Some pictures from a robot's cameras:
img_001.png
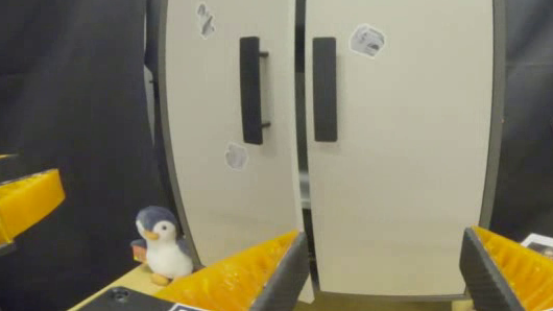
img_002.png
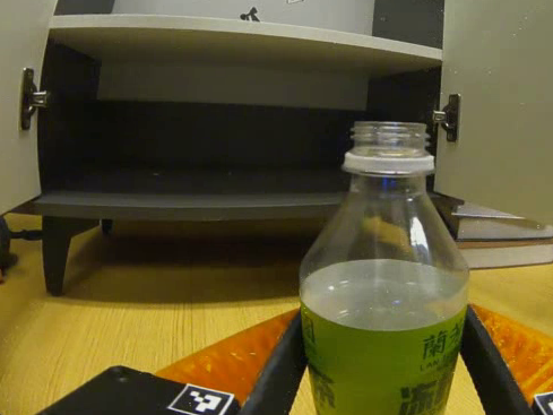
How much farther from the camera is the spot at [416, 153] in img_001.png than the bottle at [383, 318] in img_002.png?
28.0 centimeters.
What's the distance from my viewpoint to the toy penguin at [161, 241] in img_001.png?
69.7 centimeters.
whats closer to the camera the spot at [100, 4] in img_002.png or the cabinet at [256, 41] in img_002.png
The cabinet at [256, 41] in img_002.png.
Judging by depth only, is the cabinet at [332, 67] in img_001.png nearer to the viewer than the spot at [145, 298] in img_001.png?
No.
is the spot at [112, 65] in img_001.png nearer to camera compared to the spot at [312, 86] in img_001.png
No.
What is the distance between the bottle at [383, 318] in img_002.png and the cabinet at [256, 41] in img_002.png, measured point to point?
33.1 centimeters.
